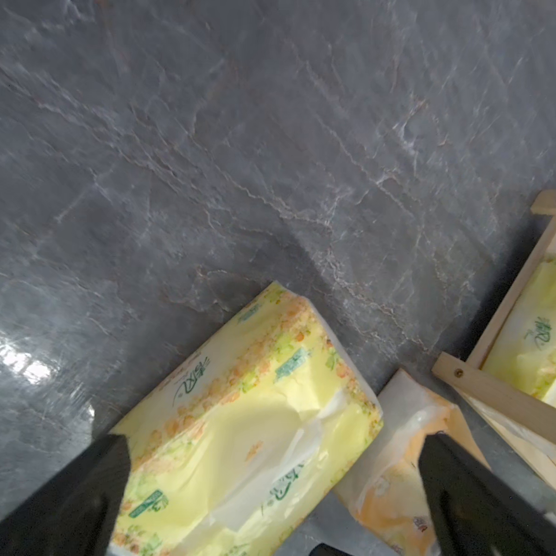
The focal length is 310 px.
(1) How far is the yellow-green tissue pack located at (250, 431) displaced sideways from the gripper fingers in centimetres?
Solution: 0.8 cm left, roughly.
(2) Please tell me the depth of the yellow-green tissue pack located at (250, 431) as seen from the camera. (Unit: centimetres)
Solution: Close to 14.0 cm.
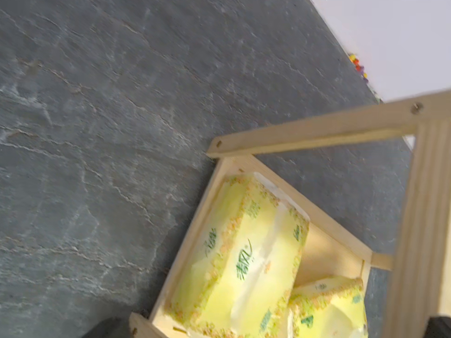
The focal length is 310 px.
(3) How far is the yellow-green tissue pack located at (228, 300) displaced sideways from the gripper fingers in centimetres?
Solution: 3.4 cm left, roughly.
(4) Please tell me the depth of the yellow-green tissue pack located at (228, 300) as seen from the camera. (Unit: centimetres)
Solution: Close to 25.0 cm.
